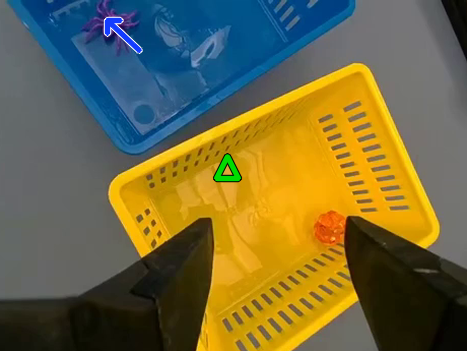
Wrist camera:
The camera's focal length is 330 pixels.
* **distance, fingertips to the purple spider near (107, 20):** 17.1 cm
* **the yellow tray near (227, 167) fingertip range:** 11.2 cm
